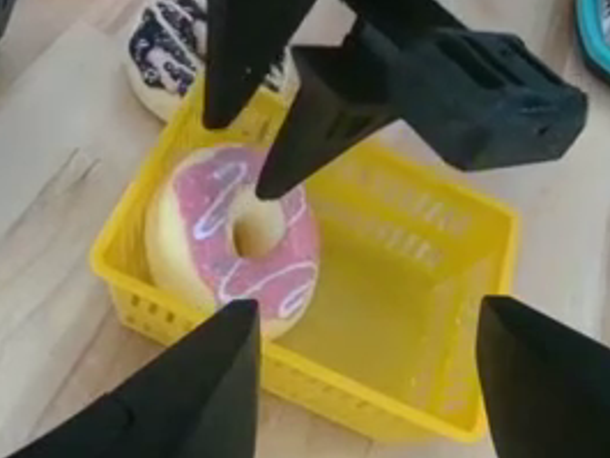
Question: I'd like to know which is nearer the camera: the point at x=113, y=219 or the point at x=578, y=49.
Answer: point at x=113, y=219

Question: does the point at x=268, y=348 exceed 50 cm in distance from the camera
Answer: no

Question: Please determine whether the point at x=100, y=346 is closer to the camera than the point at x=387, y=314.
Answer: yes

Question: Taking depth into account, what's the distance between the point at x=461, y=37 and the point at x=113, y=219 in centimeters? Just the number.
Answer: 14.0

